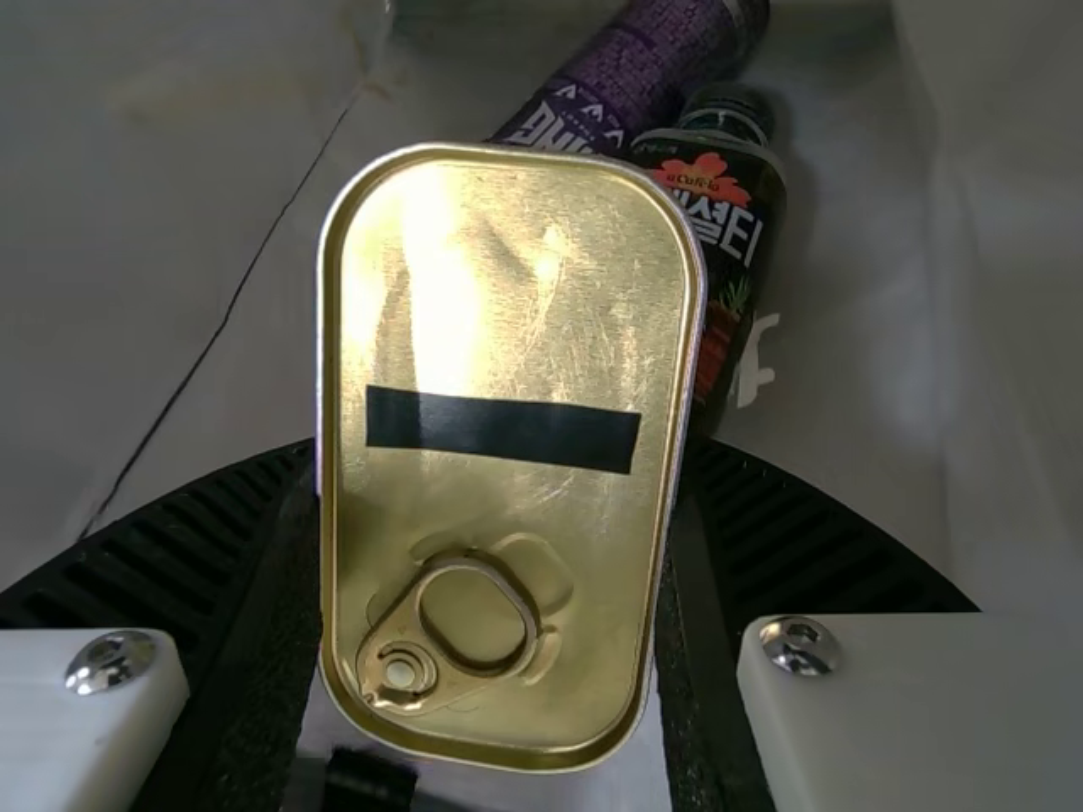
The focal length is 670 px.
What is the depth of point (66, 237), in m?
0.352
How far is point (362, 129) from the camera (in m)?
0.345
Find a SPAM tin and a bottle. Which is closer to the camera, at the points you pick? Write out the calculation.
SPAM tin: pixel (508, 322), depth ≈ 9.6 cm
Bottle: pixel (725, 212), depth ≈ 22.5 cm
Compare the depths: 9.6 < 22.5
Closer: SPAM tin
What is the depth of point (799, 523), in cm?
8.9
